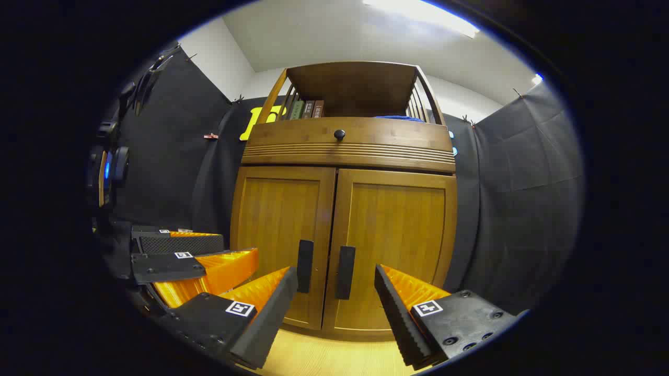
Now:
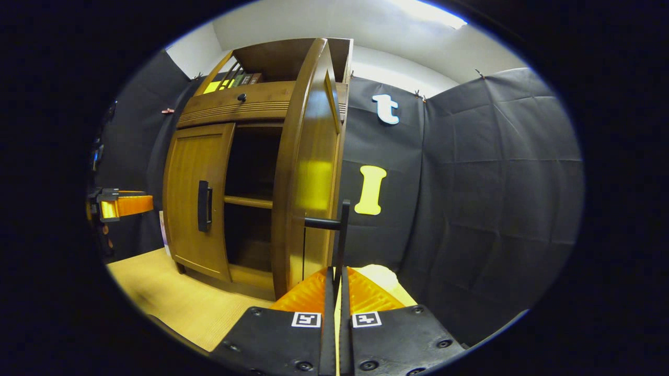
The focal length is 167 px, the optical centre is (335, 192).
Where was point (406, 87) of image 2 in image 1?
[453, 112]
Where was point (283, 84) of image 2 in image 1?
[385, 123]
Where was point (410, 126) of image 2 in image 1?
[465, 155]
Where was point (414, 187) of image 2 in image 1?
[475, 217]
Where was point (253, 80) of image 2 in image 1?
[317, 108]
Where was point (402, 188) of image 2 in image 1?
[465, 219]
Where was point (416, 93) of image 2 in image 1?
[464, 118]
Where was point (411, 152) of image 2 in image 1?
[469, 182]
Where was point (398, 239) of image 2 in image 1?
[459, 270]
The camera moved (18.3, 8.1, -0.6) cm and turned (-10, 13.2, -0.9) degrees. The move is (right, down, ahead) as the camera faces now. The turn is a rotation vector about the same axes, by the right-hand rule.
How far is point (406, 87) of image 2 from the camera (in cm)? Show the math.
Match in image 1: (453, 112)
Lens distortion: too large to triangulate
Depth ≈ 107.8 cm
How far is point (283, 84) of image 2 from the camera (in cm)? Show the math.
Match in image 1: (385, 123)
Lens distortion: too large to triangulate
Depth ≈ 35.7 cm
